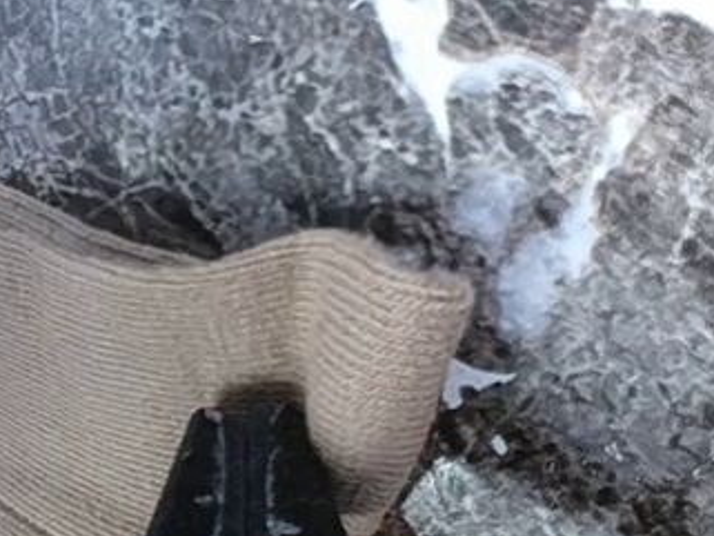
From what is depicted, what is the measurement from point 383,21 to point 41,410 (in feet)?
0.253

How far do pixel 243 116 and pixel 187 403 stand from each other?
0.038 metres

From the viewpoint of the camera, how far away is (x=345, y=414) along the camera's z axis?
85 mm

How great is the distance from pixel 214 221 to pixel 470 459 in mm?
44

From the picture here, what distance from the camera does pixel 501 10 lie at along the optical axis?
7.9 centimetres

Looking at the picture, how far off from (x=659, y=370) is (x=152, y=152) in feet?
0.229

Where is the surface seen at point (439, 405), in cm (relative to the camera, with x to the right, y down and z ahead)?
(1.0, 1.6, 8.7)

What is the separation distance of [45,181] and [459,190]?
0.065m

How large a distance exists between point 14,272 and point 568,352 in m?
0.081

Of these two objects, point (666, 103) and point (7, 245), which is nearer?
point (666, 103)

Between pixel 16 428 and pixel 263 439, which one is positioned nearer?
pixel 263 439

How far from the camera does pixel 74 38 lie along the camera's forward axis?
105mm

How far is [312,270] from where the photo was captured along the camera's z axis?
0.085 meters

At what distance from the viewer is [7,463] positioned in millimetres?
115

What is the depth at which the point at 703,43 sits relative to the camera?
2.77 inches

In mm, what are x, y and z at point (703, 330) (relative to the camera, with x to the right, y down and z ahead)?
(36, 7, 74)

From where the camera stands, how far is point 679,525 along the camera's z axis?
0.250 ft

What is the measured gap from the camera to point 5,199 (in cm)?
11.1

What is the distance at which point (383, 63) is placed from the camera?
85 millimetres

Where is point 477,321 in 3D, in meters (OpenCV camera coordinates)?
(0.013, 0.006, 0.084)
